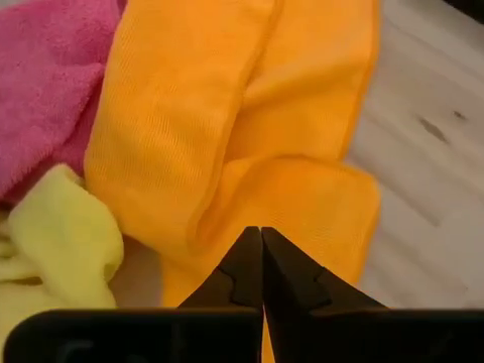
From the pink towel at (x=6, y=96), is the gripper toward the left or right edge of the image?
Right
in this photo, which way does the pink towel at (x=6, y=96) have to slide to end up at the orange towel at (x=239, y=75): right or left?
Right
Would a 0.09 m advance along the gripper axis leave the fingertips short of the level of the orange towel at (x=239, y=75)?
Yes
